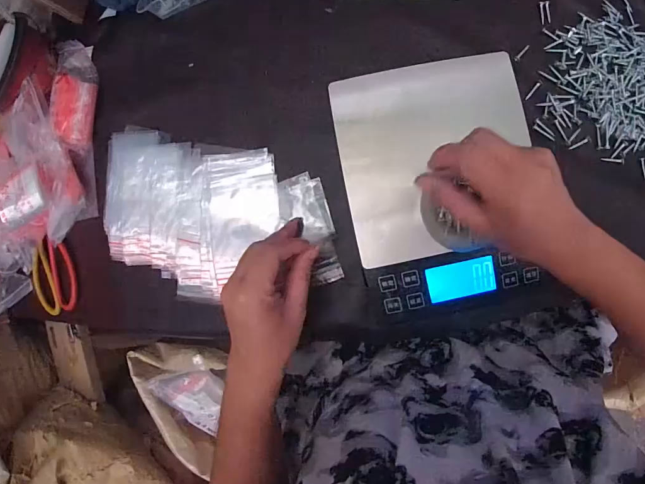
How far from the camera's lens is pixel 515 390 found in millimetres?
285

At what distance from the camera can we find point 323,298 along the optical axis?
0.373 m

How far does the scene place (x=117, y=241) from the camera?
0.393 metres

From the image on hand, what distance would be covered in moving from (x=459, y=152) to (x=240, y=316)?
19.3 centimetres

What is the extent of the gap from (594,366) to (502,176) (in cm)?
25.5

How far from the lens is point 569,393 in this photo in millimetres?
255

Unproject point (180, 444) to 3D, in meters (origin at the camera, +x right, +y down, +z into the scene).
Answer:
(-0.240, 0.311, 0.516)

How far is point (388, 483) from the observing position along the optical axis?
0.225 m

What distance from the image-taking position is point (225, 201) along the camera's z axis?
1.218ft

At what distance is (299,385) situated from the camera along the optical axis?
450mm

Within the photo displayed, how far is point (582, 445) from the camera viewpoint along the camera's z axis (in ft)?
0.689

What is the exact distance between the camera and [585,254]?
0.735ft

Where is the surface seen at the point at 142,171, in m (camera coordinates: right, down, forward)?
(-0.202, -0.068, 0.388)

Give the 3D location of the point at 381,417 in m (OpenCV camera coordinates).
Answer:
(0.039, 0.142, 0.288)
